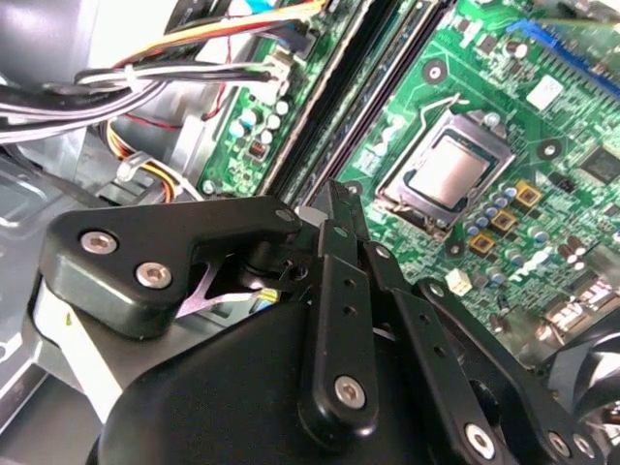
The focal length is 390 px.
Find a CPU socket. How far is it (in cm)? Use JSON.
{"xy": [440, 176], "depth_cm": 20.9}
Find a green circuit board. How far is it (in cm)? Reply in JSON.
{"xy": [560, 128], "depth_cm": 19.5}
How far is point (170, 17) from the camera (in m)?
0.14
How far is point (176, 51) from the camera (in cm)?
14.9
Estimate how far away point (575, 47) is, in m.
0.16
